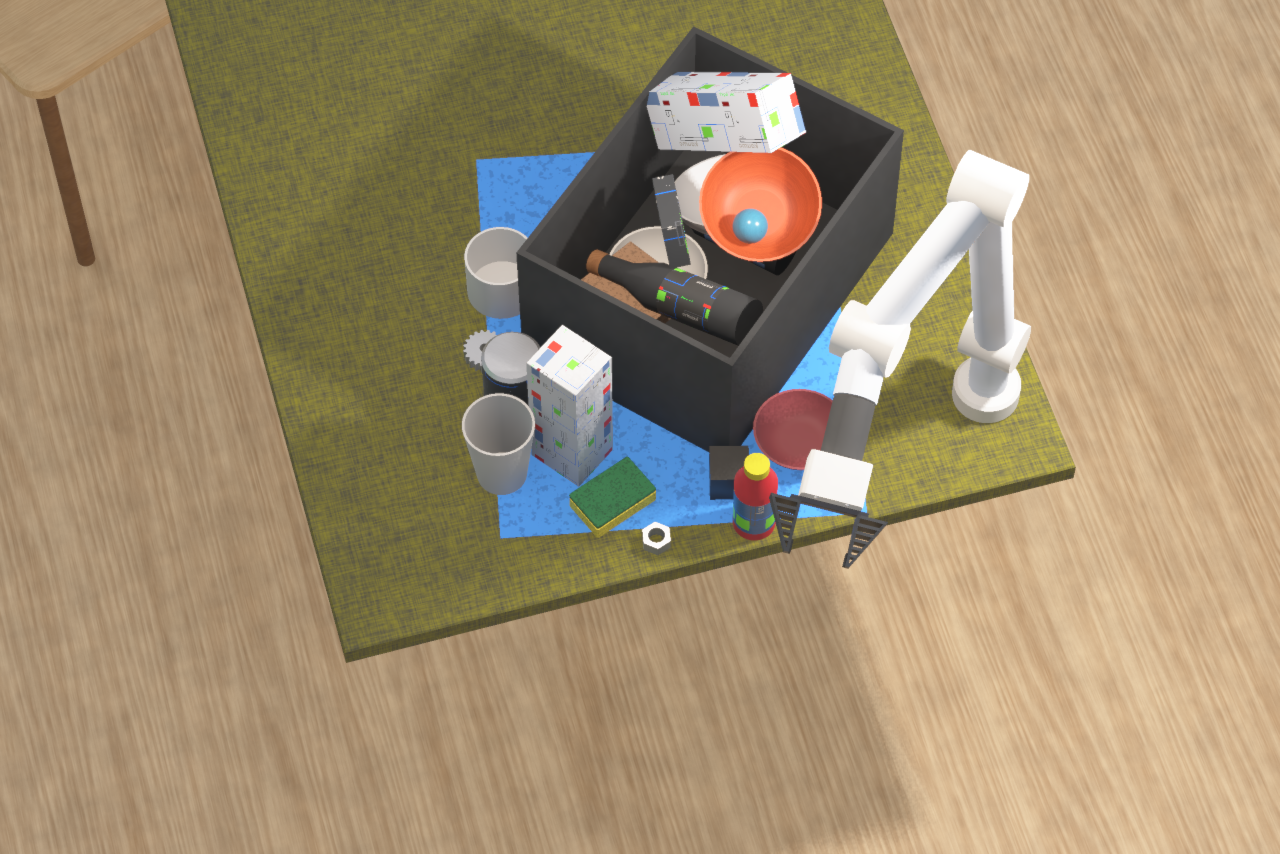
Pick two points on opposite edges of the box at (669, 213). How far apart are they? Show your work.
True span ~ 11.1 cm
Edge pixels: (662, 176), (680, 266)
Apparent span = sqrt((680 - 662)**2 + (266 - 176)**2) = 92 px
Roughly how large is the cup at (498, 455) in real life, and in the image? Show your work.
True span ~ 12.5 cm
Edge pixels: (498, 393), (498, 494)
Apparent span = 494 - 393 = 101 px
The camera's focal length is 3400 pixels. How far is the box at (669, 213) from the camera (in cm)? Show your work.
Depth = focal length * true span / apparent span = 3400 * 11.1 / 92 = 410.2 cm
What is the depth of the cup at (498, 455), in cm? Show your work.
Depth = focal length * true span / apparent span = 3400 * 12.5 / 101 = 420.8 cm
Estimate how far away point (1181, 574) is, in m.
4.997
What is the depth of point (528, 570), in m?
4.056
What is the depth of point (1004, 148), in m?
5.400
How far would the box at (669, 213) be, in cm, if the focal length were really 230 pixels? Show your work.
Depth = focal length * true span / apparent span = 230 * 11.1 / 92 = 27.8 cm
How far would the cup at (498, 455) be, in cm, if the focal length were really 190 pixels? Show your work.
Depth = focal length * true span / apparent span = 190 * 12.5 / 101 = 23.5 cm
